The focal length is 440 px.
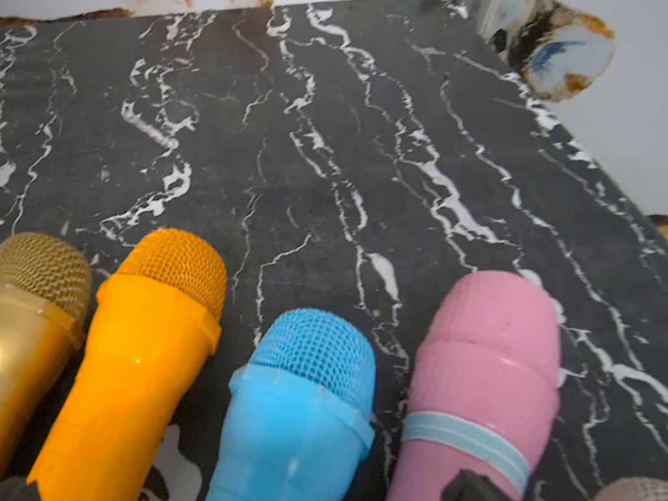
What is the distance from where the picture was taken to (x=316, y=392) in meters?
0.13

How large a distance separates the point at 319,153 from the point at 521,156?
123mm

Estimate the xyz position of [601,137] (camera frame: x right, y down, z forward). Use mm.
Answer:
(189, -77, 366)

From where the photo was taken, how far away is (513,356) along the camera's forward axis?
0.512ft

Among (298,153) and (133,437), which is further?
(298,153)

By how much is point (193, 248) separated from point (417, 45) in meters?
0.28

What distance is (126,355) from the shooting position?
0.13m

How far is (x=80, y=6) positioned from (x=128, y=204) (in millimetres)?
254

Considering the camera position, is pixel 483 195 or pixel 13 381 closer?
pixel 13 381

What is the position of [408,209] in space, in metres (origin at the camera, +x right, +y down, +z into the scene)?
(0.037, -0.021, 0.253)

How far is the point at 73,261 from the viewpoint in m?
0.16

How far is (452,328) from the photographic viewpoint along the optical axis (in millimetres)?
164

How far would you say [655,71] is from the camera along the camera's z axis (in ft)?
1.08

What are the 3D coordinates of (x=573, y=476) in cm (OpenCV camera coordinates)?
(8.5, 7.7, 18.1)

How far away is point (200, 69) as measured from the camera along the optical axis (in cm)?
31.4

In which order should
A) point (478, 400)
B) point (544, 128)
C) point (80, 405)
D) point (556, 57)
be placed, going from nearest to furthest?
point (80, 405) < point (478, 400) < point (544, 128) < point (556, 57)

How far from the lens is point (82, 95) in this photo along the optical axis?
27.9cm

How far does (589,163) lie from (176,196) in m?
0.25

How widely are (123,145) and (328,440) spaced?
0.21 m

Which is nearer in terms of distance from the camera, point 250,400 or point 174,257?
point 250,400

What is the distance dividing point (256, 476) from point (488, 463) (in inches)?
2.73

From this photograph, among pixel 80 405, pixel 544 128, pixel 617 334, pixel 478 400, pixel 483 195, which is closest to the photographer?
pixel 80 405

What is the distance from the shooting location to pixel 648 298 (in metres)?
0.24
